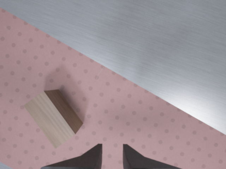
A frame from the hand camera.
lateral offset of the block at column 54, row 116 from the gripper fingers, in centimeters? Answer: left by 7.3 centimeters
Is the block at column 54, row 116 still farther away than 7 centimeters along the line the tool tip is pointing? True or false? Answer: false
